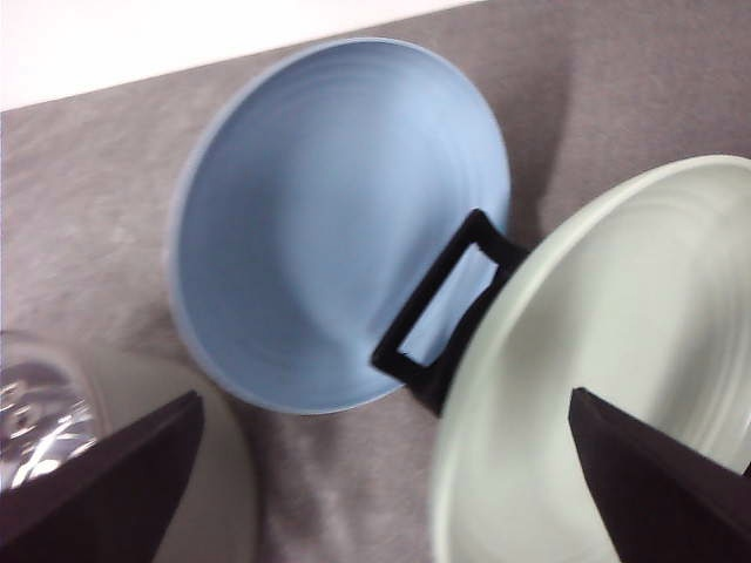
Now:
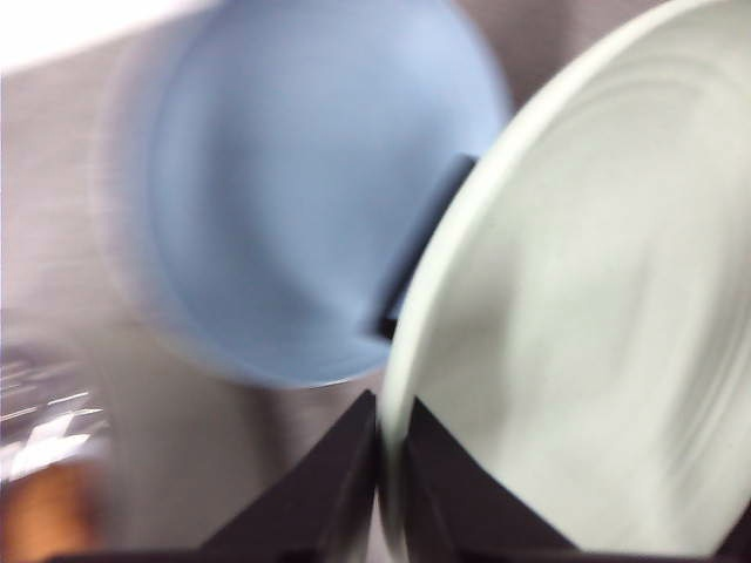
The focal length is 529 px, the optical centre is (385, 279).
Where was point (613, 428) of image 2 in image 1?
hidden
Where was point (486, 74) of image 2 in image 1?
[487, 140]
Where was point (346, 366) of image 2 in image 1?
[350, 393]
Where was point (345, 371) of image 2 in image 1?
[349, 398]
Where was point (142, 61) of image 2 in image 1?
[161, 104]
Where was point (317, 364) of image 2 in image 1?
[324, 390]
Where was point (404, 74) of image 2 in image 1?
[416, 137]
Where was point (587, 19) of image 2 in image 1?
[573, 96]
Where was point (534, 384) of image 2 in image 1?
[528, 404]
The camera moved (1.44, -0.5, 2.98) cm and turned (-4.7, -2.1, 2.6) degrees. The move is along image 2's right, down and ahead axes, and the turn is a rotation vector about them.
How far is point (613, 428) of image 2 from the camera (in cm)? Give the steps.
Same point in image 1: hidden, so can't triangulate
Estimated depth ≈ 17.7 cm
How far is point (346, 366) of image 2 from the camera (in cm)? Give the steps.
Same point in image 1: (350, 393)
Lens distortion: small
With the camera's turn undone = (350, 393) rotated by (4.7, 2.1, -2.6) degrees = (374, 349)
Parallax in x = 374 − 346 = 28 px
Pixels from centre = 374 − 385 = -11 px
Depth = (focal length × move right − pixels from centre × move ahead) / parallax = (529 × 1.44 − (-11) × 2.98) / 28 = (761.76 − (-32.78)) / 28 = 794.54 / 28 = 28.4 cm
